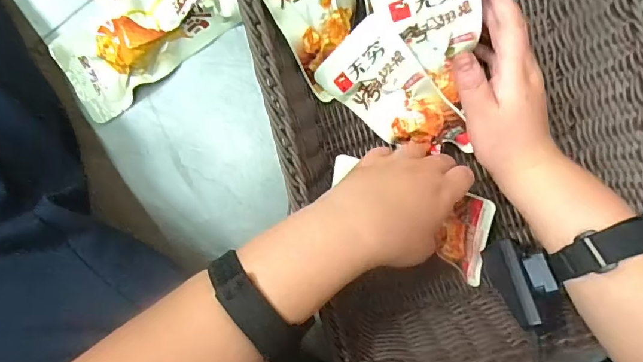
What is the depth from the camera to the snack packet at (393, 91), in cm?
38.3
